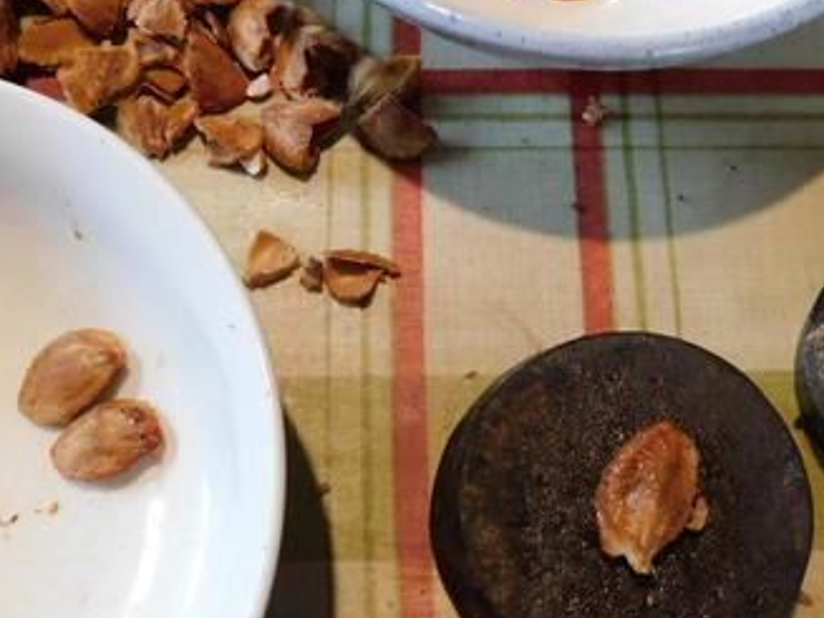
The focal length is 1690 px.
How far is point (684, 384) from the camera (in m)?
0.268
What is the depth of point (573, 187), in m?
0.300
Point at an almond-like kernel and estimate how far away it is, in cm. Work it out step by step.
Pixel: (648, 495)
Opposite edges: (628, 563), (674, 425)
Size in the image = √((674 − 628)² + (563 − 425)²) = 145 px
Physical size ≈ 2.2 cm
Distance from the camera = focal length × physical size / size in the image = 1690 × 2.2 / 145 = 25.6 cm
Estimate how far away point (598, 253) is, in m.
0.296
